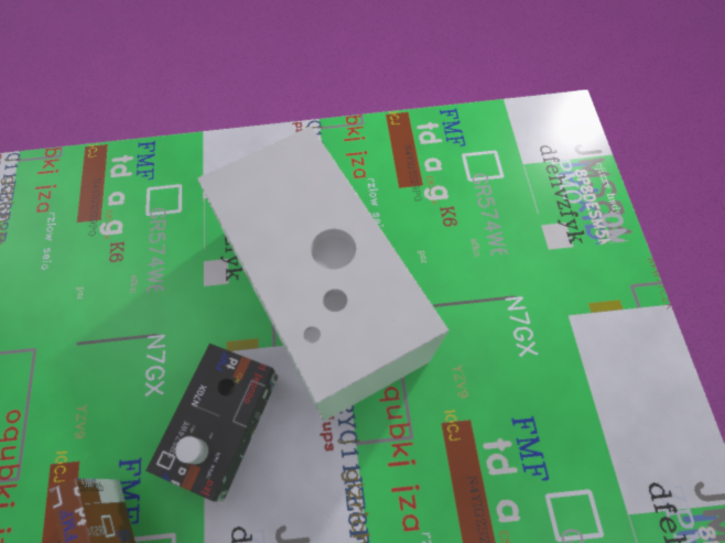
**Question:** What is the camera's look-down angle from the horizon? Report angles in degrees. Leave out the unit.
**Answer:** 65

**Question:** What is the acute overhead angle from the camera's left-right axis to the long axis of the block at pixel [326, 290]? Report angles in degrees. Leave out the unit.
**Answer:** 60

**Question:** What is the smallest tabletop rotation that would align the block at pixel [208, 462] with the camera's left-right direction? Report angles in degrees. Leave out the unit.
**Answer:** 70

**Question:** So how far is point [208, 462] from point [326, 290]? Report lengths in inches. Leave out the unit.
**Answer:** 5

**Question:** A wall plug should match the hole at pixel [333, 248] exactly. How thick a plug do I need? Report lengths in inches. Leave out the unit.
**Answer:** 1

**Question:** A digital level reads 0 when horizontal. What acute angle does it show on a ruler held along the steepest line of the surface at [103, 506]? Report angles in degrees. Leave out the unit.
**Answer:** 90

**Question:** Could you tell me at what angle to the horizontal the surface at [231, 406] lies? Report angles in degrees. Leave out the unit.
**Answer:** 0

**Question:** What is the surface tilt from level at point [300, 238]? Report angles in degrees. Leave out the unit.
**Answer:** 0

